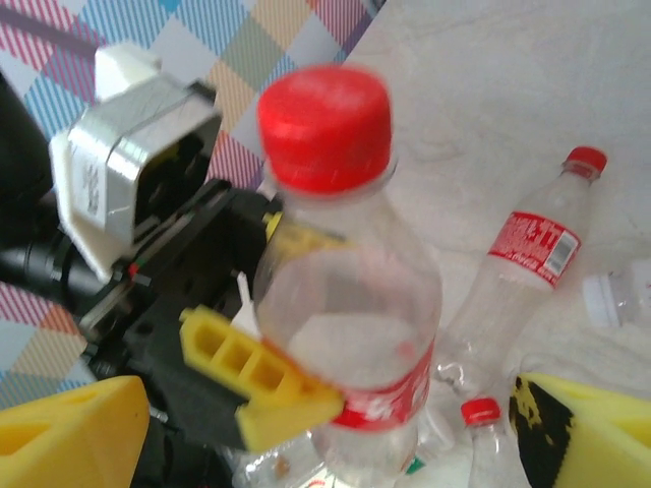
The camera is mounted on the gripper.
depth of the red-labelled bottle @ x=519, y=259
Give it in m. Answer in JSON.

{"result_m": 0.323}

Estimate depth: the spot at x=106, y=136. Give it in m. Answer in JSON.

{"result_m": 0.107}

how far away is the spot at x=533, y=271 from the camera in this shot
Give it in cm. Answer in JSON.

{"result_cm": 31.8}

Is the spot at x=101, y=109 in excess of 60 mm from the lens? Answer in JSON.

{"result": true}

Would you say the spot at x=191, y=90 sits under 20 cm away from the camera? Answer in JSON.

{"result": true}

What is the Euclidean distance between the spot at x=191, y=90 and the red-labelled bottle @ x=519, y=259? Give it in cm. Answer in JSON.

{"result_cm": 28.8}

